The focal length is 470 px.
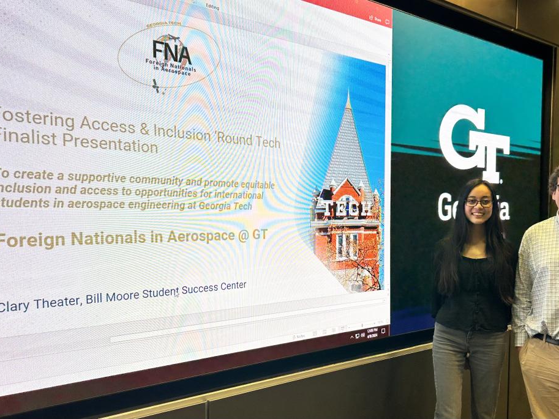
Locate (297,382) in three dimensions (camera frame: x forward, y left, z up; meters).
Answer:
(2.20, -0.09, -0.82)

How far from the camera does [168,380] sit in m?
1.86

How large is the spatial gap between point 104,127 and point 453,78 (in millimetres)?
2084

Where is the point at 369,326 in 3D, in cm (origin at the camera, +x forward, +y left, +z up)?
(244, -48, -62)

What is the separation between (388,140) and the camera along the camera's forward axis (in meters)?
2.51

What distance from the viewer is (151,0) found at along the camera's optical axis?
1.80 metres

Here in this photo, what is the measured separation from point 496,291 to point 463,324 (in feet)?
0.74

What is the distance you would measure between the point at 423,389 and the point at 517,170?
1671 mm

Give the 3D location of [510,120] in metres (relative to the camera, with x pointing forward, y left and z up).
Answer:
(3.14, -1.61, 0.62)

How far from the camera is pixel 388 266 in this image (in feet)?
8.30

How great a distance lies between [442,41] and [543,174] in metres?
1.38

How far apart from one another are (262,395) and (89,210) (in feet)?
3.59

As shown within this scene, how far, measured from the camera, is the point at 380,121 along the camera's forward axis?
2463 millimetres

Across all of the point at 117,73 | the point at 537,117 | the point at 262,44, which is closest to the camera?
the point at 117,73

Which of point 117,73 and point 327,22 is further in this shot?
point 327,22

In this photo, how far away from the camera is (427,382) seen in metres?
2.67

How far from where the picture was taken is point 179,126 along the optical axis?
6.11 feet

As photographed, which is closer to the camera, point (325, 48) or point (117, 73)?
point (117, 73)

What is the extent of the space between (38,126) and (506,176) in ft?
9.24

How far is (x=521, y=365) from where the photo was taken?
7.10ft

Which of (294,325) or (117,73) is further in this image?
(294,325)

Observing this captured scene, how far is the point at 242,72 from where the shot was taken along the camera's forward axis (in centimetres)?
201

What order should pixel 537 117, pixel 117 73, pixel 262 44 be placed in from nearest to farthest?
pixel 117 73
pixel 262 44
pixel 537 117
